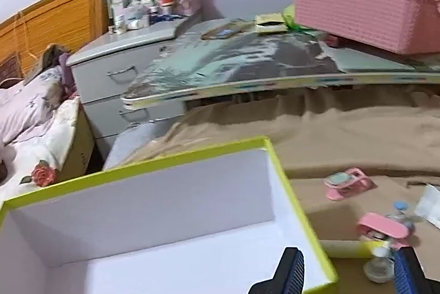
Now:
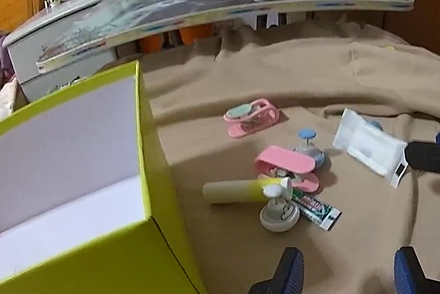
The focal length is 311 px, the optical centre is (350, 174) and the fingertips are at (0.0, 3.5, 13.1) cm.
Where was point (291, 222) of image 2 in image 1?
[391, 276]
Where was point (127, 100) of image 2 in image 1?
[255, 167]
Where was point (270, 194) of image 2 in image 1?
[377, 254]
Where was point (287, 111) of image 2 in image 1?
[375, 179]
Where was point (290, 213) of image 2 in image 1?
[389, 269]
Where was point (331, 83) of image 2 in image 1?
[410, 156]
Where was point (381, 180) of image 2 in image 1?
out of view
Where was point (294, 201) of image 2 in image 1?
[391, 259]
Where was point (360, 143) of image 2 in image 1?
[439, 213]
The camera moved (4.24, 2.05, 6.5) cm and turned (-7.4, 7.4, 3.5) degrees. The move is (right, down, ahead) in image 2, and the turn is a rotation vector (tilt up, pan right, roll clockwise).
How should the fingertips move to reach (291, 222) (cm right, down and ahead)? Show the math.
Match in image 1: (391, 276)
Lens distortion: small
With the camera's turn undone = (391, 276) rotated by (7.4, -7.4, -3.5) degrees = (355, 231)
Disparity in x = 355 - 291 = 64 px
Pixels from centre = 355 - 350 = 5 px
Depth = (focal length × move right - pixels from centre × move ahead) / disparity = (311 × 4.24 - 5 × 6.5) / 64 = (1318.64 - 32.5) / 64 = 1286.14 / 64 = 20.1 cm
Right of the camera = (x - centre x) × depth / focal length = (291 - 350) × 20.1 / 311 = -3.8 cm
Down from the camera = (y - centre y) × depth / focal length = (222 - 174) × 20.1 / 311 = 3.1 cm
Offset = (right, down, depth) - fingertips = (-3.8, 3.1, 20.1) - (0.0, 3.5, 13.1) = (-3.8, -0.4, 7.0) cm
Would the fingertips close on that exact spot? no
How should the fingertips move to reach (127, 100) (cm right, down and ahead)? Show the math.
Match in image 1: (255, 167)
Lens distortion: too large to triangulate
Depth ≈ 17.2 cm
Right of the camera ≈ -15.7 cm
Down from the camera ≈ -5.2 cm
Offset = (right, down, depth) - fingertips = (-15.7, -5.2, 17.2) - (0.0, 3.5, 13.1) = (-15.7, -8.7, 4.1) cm
Would the fingertips close on that exact spot? no
